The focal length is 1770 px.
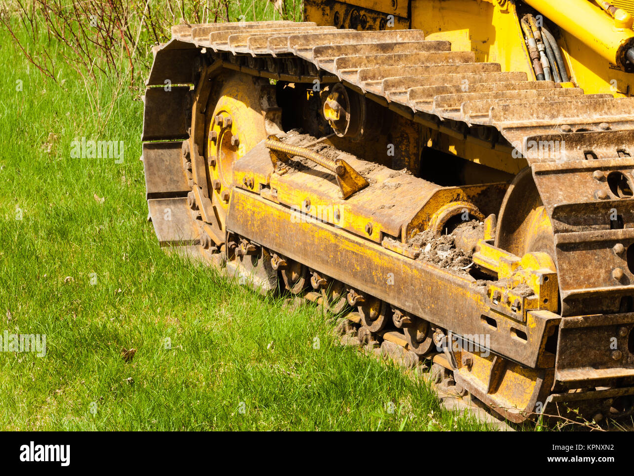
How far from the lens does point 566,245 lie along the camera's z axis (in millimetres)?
6004

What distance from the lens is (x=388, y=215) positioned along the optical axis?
317 inches

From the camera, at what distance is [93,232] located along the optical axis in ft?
39.5

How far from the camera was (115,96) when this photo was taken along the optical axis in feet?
51.5

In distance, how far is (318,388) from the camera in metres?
7.91

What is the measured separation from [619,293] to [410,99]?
65.6 inches

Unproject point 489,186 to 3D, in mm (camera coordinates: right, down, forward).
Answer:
(789, -234, 8094)

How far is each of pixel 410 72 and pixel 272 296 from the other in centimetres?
248

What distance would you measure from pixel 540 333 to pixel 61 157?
870 centimetres

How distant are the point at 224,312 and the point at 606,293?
402 centimetres

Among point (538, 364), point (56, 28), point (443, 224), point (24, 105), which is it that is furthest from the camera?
point (56, 28)

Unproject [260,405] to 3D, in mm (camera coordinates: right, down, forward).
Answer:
(-248, 735, 7754)

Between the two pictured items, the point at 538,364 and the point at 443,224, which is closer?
the point at 538,364

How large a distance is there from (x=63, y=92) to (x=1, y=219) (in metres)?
4.46

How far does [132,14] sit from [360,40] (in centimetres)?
860

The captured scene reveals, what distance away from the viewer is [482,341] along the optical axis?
7.03 m

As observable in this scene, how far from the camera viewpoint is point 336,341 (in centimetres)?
893

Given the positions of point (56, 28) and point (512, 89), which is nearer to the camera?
point (512, 89)

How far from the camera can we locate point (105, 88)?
16.4m

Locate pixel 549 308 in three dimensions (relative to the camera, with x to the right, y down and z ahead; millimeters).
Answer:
(846, 256, 6453)

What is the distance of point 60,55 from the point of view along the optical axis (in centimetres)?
1892

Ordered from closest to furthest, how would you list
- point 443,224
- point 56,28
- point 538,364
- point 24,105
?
point 538,364 → point 443,224 → point 24,105 → point 56,28

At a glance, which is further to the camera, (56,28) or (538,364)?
(56,28)
